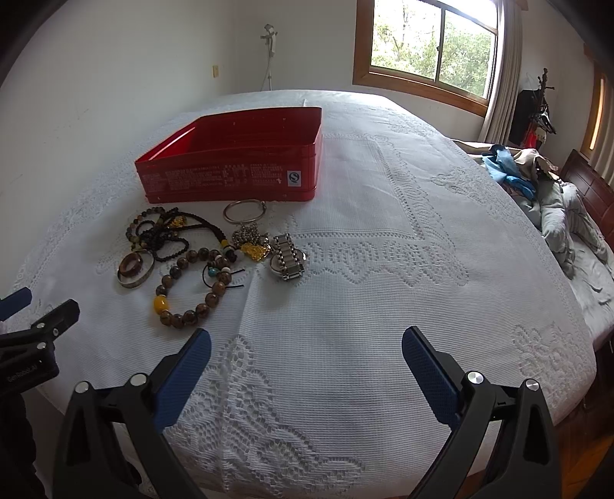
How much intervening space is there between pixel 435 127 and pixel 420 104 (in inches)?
10.83

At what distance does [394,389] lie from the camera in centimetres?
12.9

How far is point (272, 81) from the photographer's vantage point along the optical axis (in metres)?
1.473

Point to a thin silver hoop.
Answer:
[245, 211]

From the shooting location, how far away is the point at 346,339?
0.154 m

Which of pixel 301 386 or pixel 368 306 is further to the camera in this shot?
pixel 368 306

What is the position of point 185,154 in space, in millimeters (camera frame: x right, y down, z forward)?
(-140, -124, 227)

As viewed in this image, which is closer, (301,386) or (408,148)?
(301,386)

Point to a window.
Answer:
[429,42]

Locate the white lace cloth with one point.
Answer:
[384,269]

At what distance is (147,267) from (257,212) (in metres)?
0.134

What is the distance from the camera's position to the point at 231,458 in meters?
0.098

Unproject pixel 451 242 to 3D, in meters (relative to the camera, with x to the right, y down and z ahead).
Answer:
(0.157, -0.021, 0.222)

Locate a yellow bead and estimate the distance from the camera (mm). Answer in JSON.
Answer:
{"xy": [161, 304], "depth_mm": 161}

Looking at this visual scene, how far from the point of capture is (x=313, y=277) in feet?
0.629

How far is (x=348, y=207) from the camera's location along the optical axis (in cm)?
25.8

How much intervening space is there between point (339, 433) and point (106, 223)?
15.40 inches

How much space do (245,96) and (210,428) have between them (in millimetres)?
1254

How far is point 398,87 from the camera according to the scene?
1.548 metres

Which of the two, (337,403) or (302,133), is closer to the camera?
(337,403)

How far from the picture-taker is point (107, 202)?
0.307 m

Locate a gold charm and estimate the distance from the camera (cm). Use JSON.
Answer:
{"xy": [255, 250], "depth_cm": 20.8}

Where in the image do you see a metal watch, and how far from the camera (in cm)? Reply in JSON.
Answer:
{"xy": [288, 256], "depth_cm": 18.8}
